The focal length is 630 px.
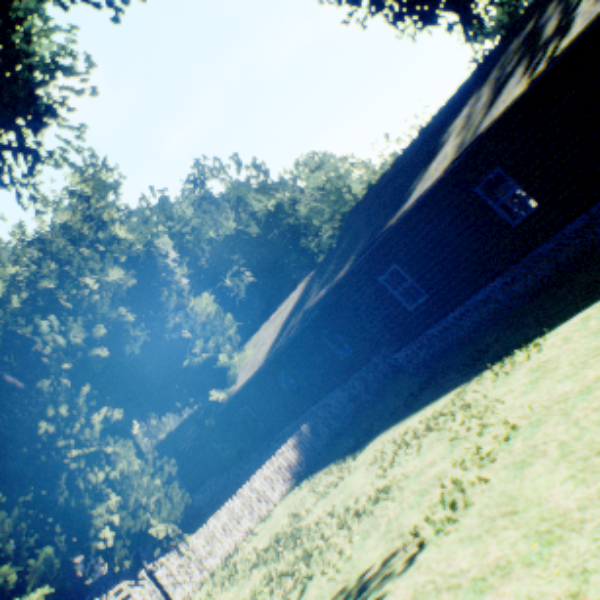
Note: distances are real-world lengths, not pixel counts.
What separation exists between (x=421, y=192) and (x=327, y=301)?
10670 mm

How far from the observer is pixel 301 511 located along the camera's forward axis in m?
18.7

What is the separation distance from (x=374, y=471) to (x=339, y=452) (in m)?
6.81

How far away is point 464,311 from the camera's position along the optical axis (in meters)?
22.2

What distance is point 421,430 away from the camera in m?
16.2

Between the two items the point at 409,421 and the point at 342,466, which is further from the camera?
the point at 342,466

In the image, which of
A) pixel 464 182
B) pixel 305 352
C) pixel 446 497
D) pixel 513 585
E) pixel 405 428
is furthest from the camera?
pixel 305 352

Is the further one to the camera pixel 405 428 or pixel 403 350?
pixel 403 350

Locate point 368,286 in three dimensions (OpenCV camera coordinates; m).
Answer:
(2.34, -0.56, 23.81)

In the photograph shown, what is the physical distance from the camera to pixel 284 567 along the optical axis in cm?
1452

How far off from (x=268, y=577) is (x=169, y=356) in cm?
2510

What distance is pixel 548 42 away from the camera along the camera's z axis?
16938mm

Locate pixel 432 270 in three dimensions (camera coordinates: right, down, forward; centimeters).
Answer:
(425, -104, 2196)

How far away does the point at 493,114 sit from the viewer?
17.4 meters

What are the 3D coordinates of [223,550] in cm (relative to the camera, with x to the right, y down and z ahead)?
(-265, 823, 2103)

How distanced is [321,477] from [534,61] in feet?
44.5

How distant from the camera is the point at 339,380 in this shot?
32.9 meters

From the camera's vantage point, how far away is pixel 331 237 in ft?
192

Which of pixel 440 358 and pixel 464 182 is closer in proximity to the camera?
pixel 464 182

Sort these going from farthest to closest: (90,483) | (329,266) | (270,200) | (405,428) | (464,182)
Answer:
(270,200)
(329,266)
(464,182)
(405,428)
(90,483)

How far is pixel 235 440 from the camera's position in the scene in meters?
38.5

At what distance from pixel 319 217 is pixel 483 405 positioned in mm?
45199

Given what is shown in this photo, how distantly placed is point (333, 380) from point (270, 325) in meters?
7.53
